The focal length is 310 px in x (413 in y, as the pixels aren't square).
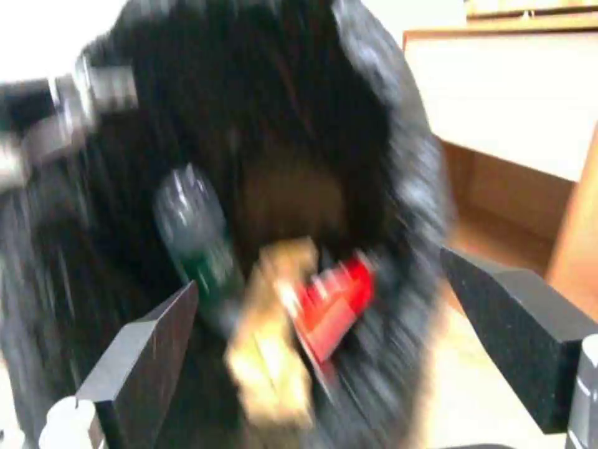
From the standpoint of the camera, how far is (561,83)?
0.417 metres

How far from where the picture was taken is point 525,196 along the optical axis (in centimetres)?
70.4

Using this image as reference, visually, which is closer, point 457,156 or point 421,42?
point 421,42

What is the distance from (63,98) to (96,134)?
1.02 inches

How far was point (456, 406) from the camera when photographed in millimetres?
502

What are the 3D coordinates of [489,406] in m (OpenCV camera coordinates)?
(0.312, 0.229, 0.498)

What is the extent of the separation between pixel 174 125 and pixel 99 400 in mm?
227

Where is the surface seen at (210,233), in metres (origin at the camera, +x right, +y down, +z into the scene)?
(-0.084, 0.009, 0.291)

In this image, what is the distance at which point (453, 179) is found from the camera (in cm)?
86.4

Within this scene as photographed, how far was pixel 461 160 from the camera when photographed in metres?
0.831

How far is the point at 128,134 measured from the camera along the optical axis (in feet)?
0.807

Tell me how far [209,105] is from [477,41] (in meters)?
0.470

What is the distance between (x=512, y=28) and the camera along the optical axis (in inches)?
18.05

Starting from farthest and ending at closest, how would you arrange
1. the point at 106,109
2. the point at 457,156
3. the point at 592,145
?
the point at 457,156, the point at 592,145, the point at 106,109

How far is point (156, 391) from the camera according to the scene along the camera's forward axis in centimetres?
9.2

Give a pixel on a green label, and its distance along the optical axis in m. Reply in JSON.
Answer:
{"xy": [199, 249], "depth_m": 0.288}

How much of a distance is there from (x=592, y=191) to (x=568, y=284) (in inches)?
4.74

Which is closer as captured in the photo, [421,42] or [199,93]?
[199,93]
